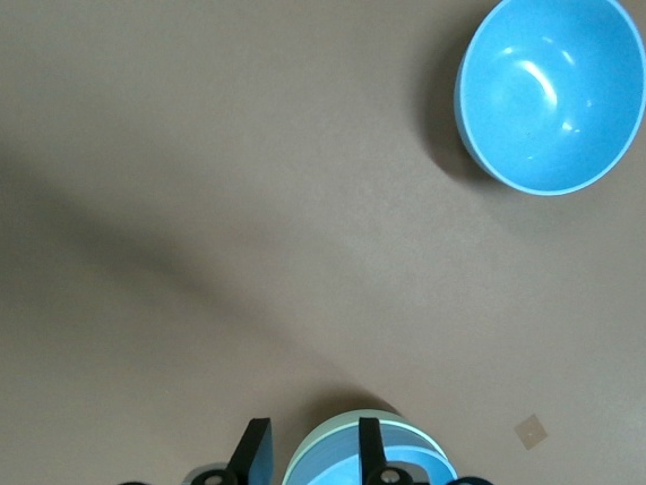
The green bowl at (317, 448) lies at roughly 12.2 inches from the camera.
